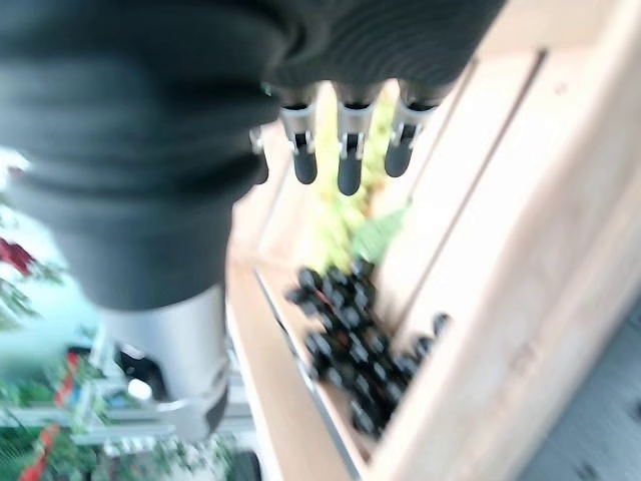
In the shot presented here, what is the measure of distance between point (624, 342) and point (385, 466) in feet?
0.56

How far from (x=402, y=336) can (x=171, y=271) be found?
0.27 metres

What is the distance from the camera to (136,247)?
7.0 cm

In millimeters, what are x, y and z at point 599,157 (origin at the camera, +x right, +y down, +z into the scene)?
(103, -35, 111)

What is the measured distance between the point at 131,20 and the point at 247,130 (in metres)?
0.03

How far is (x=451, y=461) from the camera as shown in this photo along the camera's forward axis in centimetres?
18.1

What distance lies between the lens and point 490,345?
0.14 metres

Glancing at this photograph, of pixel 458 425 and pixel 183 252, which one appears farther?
pixel 458 425

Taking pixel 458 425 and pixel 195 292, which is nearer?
pixel 195 292

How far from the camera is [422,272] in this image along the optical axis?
29.5 cm

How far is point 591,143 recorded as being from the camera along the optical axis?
0.11 metres

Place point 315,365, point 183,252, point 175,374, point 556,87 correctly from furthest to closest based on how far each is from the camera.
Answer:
point 315,365, point 556,87, point 175,374, point 183,252

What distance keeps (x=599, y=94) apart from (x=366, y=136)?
0.08 m

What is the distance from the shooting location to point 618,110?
4.10 inches

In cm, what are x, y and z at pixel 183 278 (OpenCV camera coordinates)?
(-3.1, 0.6, 8.1)

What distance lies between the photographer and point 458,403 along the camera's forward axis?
6.01 inches

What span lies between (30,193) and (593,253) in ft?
0.64

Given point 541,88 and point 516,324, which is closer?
point 516,324

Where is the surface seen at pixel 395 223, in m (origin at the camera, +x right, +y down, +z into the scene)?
(0.092, -0.033, 0.329)

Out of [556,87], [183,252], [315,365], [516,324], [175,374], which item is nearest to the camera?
[183,252]

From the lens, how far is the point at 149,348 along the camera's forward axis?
9.4 cm

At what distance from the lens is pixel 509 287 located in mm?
124

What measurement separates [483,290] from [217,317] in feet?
0.32
